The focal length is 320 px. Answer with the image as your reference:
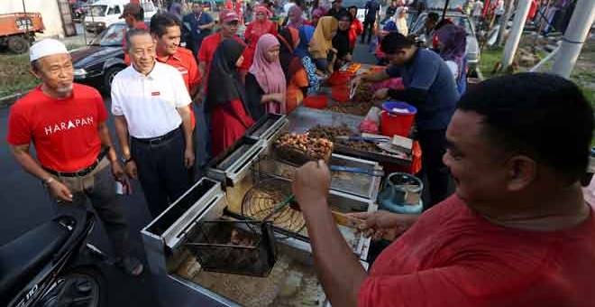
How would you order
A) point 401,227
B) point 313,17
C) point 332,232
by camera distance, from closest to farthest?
point 332,232 → point 401,227 → point 313,17

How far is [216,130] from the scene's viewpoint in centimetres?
324

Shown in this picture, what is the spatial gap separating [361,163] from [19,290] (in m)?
2.25

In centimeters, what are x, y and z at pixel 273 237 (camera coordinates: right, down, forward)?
(-11, 40, 149)

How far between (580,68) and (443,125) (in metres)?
9.46

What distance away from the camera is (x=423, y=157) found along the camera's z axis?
349 centimetres

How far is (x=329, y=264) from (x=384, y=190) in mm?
1695

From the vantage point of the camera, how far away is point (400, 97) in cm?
311

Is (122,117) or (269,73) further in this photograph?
(269,73)

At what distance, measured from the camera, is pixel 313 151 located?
222 centimetres

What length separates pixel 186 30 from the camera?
8.09 m

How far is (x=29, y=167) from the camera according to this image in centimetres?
204

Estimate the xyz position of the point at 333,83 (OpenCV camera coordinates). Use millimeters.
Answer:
(506, -993, 4500)

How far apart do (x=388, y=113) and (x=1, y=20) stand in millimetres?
12682

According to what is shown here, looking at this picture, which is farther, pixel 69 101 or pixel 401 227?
pixel 69 101

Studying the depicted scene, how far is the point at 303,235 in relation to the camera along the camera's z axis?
170 cm

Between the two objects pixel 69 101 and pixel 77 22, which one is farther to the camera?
pixel 77 22

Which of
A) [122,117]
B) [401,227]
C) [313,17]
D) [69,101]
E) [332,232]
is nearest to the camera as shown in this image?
[332,232]

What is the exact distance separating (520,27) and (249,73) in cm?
911

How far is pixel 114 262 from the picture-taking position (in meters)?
2.74

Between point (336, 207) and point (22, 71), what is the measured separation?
31.1 feet

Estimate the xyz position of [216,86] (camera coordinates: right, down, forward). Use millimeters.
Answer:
(-769, -640, 3018)

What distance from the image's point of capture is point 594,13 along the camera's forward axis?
4.62m
